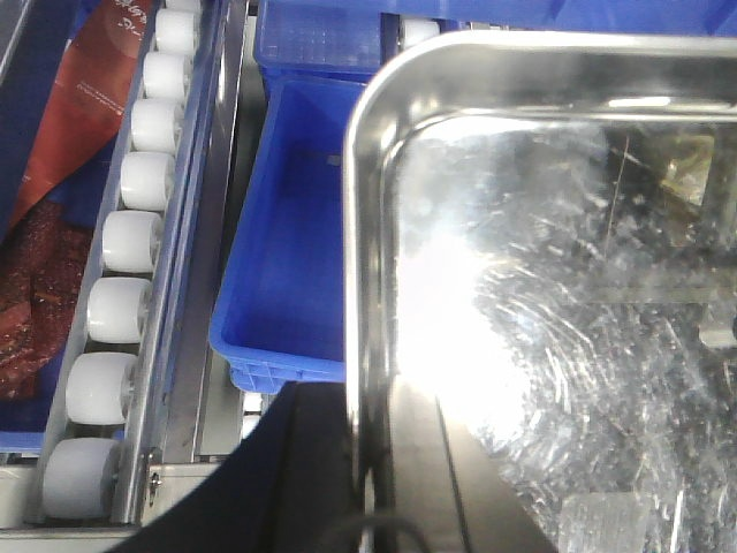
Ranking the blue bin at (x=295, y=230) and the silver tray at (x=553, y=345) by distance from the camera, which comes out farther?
The blue bin is deeper.
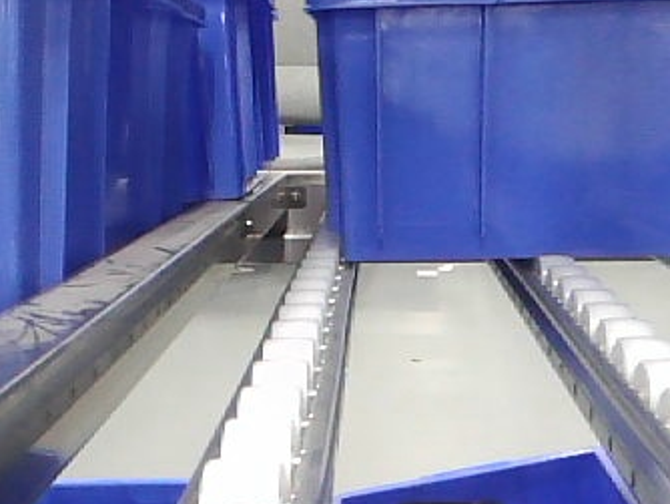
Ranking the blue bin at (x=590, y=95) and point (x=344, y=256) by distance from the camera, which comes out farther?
Point (x=344, y=256) is deeper.
